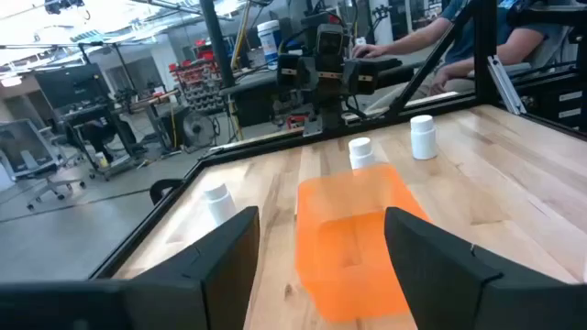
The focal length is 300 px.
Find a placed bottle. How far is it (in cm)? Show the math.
Pixel: (420, 123)
Opposite edges: (422, 116), (424, 159)
Size in the image = √((424 − 422)² + (159 − 116)²) = 43 px
True size ≈ 7.8 cm
Distance from the camera = focal length × true size ÷ size in the image = 300 × 7.8 ÷ 43 = 54.4 cm
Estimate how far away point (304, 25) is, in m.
0.593
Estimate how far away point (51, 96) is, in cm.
336.5
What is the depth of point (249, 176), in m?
0.672
